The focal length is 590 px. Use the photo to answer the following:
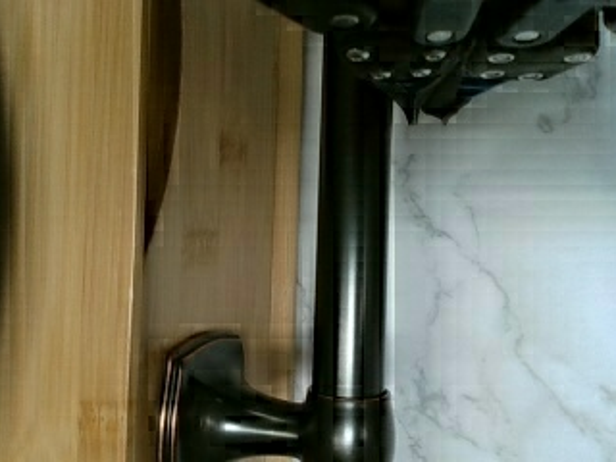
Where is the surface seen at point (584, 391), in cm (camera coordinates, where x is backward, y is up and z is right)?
(-17.8, -4.8, 8.2)

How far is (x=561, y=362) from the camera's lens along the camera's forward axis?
0.586 ft

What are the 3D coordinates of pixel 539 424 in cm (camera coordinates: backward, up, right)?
(-18.3, -5.9, 7.1)

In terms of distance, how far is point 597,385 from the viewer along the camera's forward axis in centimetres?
17.6

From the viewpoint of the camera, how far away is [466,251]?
7.19 inches

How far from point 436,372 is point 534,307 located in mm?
37

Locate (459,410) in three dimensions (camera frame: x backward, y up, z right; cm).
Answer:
(-19.0, -5.7, 4.8)

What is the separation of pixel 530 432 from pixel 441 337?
38 millimetres

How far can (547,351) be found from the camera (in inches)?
7.07

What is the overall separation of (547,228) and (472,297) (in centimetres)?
3.0

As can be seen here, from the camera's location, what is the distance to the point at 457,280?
0.606ft

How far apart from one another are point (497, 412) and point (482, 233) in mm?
56

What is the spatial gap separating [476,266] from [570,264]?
2.6 centimetres

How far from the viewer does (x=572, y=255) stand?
0.569 ft

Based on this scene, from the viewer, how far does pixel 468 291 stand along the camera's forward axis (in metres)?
0.184

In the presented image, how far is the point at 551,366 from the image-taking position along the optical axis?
18.0 cm

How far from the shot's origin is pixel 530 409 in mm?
184
